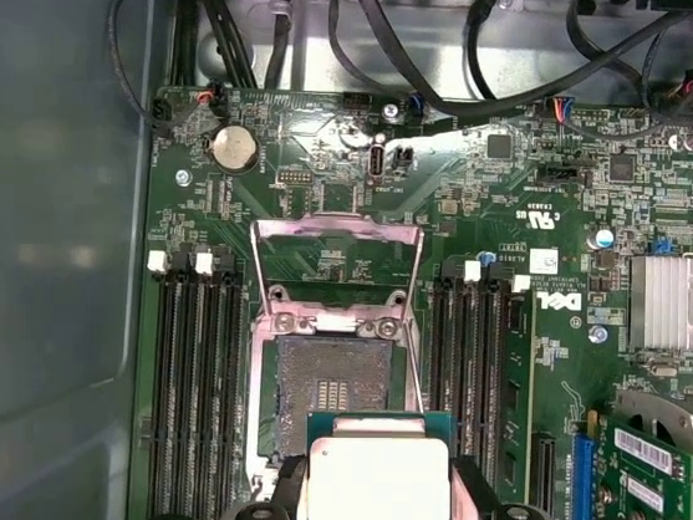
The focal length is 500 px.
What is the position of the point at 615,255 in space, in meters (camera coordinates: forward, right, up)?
(0.225, 0.124, 0.002)

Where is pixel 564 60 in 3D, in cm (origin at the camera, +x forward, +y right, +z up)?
(24.9, 11.0, 10.1)

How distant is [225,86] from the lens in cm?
25.1

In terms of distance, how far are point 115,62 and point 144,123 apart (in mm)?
36

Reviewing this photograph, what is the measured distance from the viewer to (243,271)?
228 mm

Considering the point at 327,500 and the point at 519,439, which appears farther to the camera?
the point at 519,439

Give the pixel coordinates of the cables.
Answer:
(455, 108)

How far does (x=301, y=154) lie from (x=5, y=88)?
0.120 m

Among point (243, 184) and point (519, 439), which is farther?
point (243, 184)

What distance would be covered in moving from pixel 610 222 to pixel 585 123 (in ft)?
0.158

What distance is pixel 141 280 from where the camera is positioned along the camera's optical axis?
226 mm

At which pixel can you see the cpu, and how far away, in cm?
(376, 487), 14.7 cm

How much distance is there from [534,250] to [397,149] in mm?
79

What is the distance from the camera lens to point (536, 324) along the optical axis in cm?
22.7

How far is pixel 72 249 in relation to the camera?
0.177 metres

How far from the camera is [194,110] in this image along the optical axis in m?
0.216

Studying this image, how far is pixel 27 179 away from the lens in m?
0.150

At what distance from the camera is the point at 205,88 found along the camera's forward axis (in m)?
0.216

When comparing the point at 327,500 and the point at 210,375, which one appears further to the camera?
the point at 210,375

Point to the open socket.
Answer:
[332, 394]
